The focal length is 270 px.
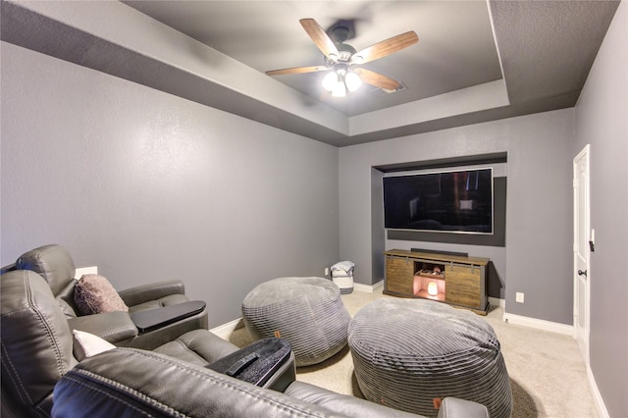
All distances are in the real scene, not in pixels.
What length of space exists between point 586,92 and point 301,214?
3.22 metres

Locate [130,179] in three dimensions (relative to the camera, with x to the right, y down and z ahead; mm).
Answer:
(-1602, -262, 2385)

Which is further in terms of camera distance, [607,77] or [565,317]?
[565,317]

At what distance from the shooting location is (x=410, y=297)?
3.98 m

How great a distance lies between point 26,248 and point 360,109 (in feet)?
12.2

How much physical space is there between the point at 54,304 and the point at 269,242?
266 centimetres

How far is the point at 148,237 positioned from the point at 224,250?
79 cm

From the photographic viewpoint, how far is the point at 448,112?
333 cm

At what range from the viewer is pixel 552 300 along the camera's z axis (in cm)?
305

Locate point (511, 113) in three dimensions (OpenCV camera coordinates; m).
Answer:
(2.30, -1.11, 3.17)

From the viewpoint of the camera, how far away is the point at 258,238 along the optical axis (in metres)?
3.44

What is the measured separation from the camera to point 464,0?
1.87m

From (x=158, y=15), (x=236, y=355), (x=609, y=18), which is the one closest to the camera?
(x=236, y=355)

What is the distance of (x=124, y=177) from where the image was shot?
7.69ft

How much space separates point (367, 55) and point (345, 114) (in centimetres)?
207

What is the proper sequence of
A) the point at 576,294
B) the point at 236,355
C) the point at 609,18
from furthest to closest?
1. the point at 576,294
2. the point at 609,18
3. the point at 236,355

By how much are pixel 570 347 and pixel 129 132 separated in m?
4.61

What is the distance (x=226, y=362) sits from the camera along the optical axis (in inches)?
40.2

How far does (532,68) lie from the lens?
2156 millimetres

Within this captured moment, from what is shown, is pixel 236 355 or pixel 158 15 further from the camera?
pixel 158 15

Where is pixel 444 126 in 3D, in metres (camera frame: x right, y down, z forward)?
(1.76, -1.12, 3.69)

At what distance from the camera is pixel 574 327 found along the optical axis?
9.50 ft

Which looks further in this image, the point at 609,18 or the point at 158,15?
the point at 158,15
